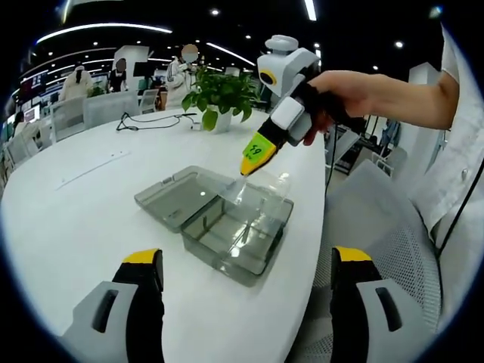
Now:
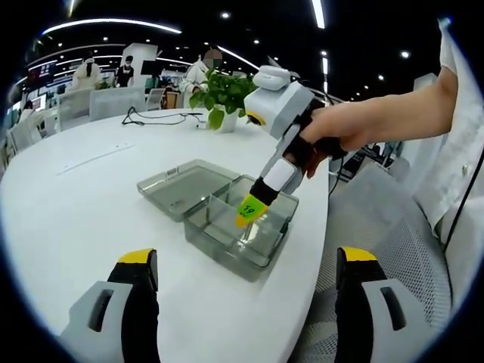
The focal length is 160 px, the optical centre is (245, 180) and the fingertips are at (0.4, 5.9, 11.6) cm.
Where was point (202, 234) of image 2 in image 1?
[198, 244]
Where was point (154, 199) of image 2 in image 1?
[152, 210]
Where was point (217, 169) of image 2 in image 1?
[212, 174]
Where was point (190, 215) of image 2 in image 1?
[186, 226]
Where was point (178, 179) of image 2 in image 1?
[173, 188]
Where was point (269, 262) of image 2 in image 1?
[265, 268]
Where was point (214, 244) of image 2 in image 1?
[211, 254]
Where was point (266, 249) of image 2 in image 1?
[262, 253]
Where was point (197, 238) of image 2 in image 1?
[195, 248]
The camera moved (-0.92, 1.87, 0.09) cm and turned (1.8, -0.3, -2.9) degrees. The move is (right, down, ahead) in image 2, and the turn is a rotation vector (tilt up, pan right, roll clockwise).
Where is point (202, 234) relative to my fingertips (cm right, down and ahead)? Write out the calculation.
Same point in image 1: (198, 244)
Lens distortion: too large to triangulate
Estimated depth ≈ 16.4 cm
Right of the camera ≈ -4.7 cm
Down from the camera ≈ 5.9 cm
From the fingertips = (right, down, depth) − fingertips = (-4.7, 5.9, 16.4) − (0.4, 5.9, 11.6) = (-5.1, 0.0, 4.8) cm
Between the fingers? no
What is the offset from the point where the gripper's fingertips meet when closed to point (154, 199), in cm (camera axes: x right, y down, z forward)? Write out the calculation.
Same point in image 1: (152, 210)
Lens distortion: too large to triangulate
Estimated depth ≈ 20.6 cm
Right of the camera ≈ -13.3 cm
Down from the camera ≈ 2.7 cm
From the fingertips = (right, down, depth) − fingertips = (-13.3, 2.7, 20.6) − (0.4, 5.9, 11.6) = (-13.7, -3.2, 9.0) cm
Between the fingers? no
